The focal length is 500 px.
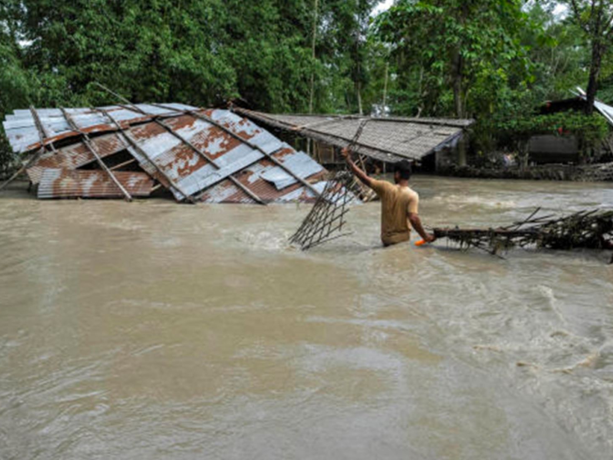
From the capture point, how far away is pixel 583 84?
23.4 m

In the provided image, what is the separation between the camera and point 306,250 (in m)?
5.93

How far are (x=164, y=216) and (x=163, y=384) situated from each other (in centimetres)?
604

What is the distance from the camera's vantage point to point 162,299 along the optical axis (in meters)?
4.06

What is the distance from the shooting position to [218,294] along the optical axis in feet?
13.8

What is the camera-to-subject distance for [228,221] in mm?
8107

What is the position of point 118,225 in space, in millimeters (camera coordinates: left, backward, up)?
(2781, -7566, 65)

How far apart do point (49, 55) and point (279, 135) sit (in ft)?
22.6

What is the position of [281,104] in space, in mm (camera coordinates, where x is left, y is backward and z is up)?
(917, -18277, 4567)

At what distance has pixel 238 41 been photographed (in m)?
17.5

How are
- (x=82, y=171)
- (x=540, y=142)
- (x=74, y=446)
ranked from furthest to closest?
1. (x=540, y=142)
2. (x=82, y=171)
3. (x=74, y=446)

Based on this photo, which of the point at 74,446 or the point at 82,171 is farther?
the point at 82,171

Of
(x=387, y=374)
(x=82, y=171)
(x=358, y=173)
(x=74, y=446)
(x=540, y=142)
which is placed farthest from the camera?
(x=540, y=142)

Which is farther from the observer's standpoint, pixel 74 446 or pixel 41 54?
pixel 41 54

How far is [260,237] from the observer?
6801 millimetres

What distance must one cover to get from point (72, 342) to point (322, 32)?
2020 centimetres

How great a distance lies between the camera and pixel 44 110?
11897 millimetres

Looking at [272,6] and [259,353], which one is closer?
[259,353]

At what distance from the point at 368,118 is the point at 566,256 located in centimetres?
653

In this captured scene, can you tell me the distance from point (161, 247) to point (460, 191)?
8.73 m

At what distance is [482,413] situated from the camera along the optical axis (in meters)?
2.32

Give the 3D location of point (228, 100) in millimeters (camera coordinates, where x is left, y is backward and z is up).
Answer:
(2105, -13739, 3537)

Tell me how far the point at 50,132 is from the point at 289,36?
1130cm
